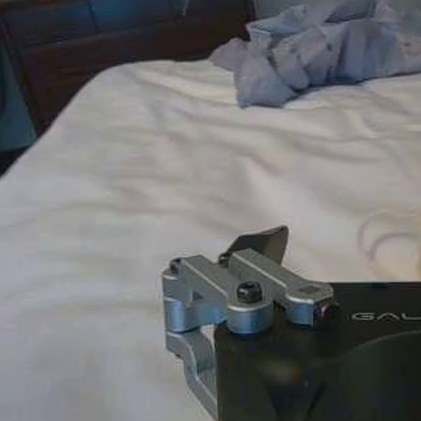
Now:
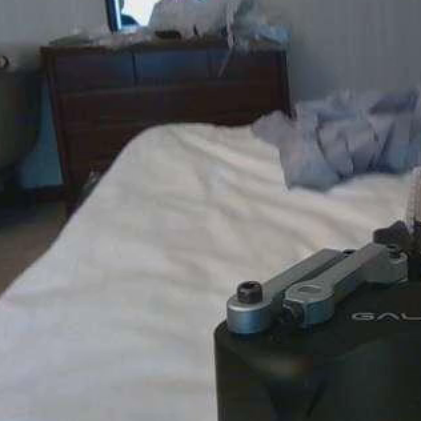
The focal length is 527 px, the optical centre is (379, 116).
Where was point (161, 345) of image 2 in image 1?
[88, 269]
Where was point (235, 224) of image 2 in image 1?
[182, 147]
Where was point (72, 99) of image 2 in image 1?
[32, 54]
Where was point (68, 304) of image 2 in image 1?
out of view
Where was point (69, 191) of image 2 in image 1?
hidden
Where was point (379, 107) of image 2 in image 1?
[334, 17]
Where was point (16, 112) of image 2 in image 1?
out of view
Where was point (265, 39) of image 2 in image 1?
out of view
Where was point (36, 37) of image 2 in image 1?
out of view
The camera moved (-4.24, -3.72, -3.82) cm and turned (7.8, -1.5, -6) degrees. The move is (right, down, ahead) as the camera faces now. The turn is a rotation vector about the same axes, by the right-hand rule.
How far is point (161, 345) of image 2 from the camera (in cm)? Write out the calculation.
Same point in image 1: (88, 269)
Lens distortion: small
Corrected for the turn = (88, 269) rotated by (-7.8, 1.5, 6) degrees = (74, 315)
Disparity in x = 74 − 161 = -87 px
Pixels from centre = 74 − 379 = -305 px
Depth = (focal length × move right − pixels from centre × move ahead) / disparity = (527 × (-4.24) − (-305) × (-3.82)) / (-87) = (-2234.48 − 1165.1) / (-87) = -3399.58 / (-87) = 39.1 cm
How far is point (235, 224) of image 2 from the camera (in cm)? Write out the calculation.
Same point in image 1: (182, 147)
Lens distortion: small
Corrected for the turn = (182, 147) rotated by (-7.8, 1.5, 6) degrees = (189, 199)
Disparity in x = 189 − 235 = -46 px
Pixels from centre = 189 − 379 = -190 px
Depth = (focal length × move right − pixels from centre × move ahead) / disparity = (527 × (-4.24) − (-190) × (-3.82)) / (-46) = (-2234.48 − 725.8) / (-46) = -2960.28 / (-46) = 64.4 cm
